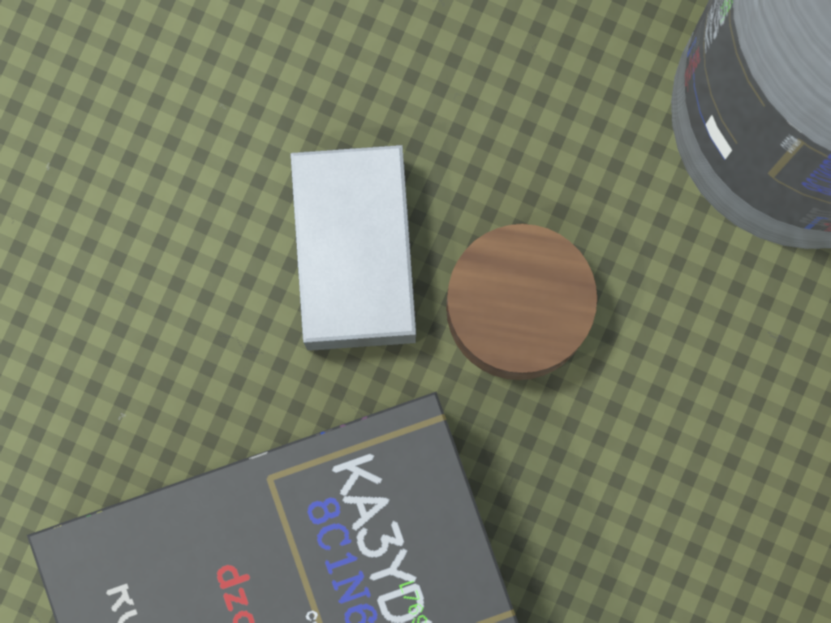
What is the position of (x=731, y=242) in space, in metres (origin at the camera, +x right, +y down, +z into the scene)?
(0.098, -0.021, 0.801)

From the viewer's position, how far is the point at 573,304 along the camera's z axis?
76.9cm

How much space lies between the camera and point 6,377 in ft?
2.61

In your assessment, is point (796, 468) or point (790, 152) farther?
point (796, 468)

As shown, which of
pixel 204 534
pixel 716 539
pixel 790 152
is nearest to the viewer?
pixel 790 152

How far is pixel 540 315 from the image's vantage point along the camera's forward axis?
0.77 m

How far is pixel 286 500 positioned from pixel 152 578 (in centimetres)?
4.3

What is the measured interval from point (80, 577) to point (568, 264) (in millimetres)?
171

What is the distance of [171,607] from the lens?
28.63 inches

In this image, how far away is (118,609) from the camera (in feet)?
2.39

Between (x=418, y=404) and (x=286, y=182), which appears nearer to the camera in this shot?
(x=418, y=404)

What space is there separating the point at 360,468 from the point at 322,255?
7.3cm

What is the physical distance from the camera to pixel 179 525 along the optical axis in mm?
730

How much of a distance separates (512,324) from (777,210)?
8.5cm

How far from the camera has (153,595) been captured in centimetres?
72.8

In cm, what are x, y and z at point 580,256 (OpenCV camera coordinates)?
(4.9, -1.6, 77.1)

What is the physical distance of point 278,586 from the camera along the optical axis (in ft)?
2.39
